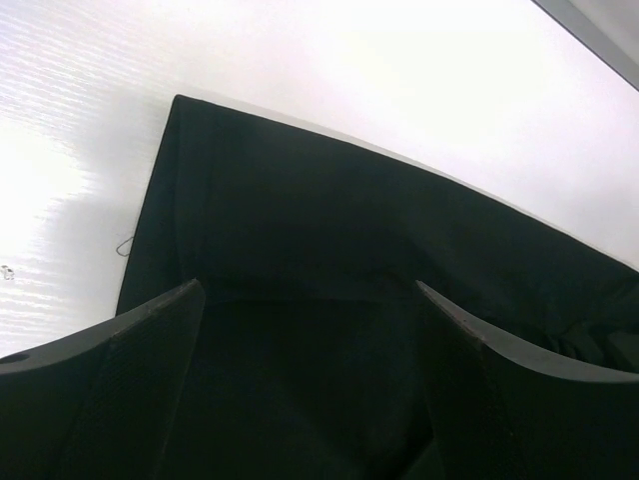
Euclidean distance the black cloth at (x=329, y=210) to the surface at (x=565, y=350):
322 mm
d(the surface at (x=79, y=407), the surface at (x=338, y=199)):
206 mm
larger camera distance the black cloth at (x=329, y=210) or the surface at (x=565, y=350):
the surface at (x=565, y=350)
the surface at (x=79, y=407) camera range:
75 mm
